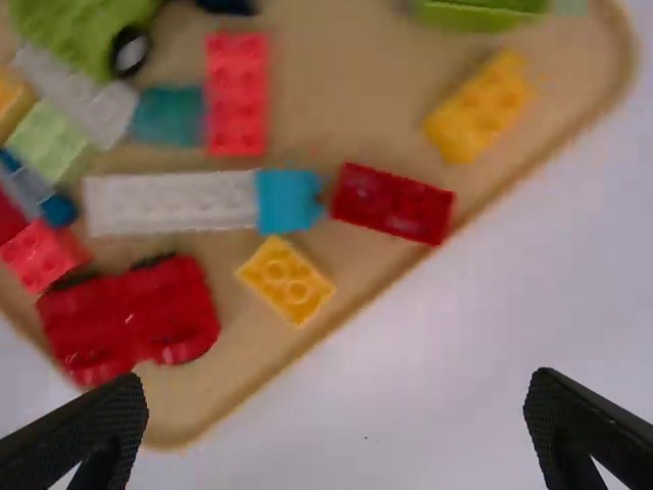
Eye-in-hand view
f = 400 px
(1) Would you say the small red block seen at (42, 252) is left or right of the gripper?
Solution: left
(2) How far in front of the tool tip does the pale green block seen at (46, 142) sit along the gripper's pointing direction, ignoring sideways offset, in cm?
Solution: 14.7
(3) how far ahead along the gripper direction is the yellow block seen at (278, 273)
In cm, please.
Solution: 12.8
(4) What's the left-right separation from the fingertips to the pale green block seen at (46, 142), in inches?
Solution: 6.2 to the left
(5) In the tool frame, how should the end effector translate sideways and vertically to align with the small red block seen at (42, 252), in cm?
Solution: 16.4 to the left, 2.6 down
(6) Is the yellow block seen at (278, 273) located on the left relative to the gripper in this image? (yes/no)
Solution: yes
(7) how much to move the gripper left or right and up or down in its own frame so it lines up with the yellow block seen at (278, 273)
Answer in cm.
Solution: 3.3 to the left, 4.0 down
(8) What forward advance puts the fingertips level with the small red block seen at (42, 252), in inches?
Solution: 5.0
